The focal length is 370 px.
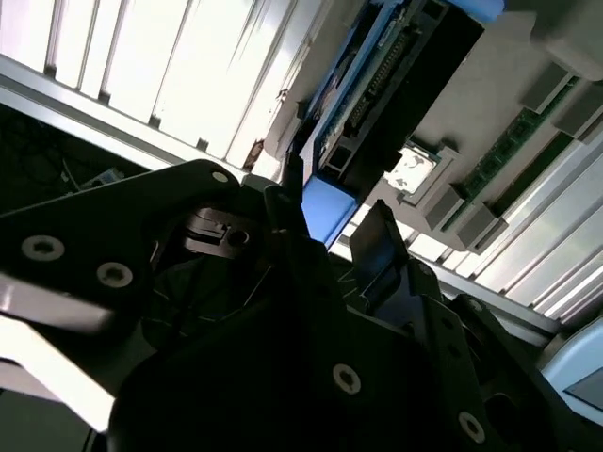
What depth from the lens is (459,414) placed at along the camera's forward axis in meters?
0.07

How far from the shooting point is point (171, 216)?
8.9 centimetres

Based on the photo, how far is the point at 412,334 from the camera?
95mm

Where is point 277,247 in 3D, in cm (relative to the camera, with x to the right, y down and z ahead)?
(-0.6, 0.6, 9.7)

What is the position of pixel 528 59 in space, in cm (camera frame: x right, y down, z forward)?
(15.8, -11.4, 25.6)

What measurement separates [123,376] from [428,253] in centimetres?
32.3

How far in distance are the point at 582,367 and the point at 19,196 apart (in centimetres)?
153.5

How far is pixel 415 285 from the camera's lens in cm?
11.2

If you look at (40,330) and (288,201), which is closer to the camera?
(40,330)

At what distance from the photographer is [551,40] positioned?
0.13 m

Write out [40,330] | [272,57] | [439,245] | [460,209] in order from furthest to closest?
[439,245]
[460,209]
[272,57]
[40,330]

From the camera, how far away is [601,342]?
1.170 ft

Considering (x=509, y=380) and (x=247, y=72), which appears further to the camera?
(x=247, y=72)

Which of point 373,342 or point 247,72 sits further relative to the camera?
point 247,72

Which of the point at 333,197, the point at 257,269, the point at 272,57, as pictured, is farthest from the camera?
the point at 272,57

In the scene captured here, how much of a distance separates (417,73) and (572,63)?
5.9 cm

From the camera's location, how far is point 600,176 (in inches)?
12.05

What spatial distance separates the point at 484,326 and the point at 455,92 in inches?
8.18

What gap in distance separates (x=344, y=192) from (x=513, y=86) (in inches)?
8.01

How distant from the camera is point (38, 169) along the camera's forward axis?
120.1 cm

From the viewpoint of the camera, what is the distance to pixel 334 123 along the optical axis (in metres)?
0.15

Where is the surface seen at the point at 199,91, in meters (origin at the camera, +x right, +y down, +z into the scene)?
(-0.075, -0.099, 0.277)

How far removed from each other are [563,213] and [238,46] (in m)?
0.30
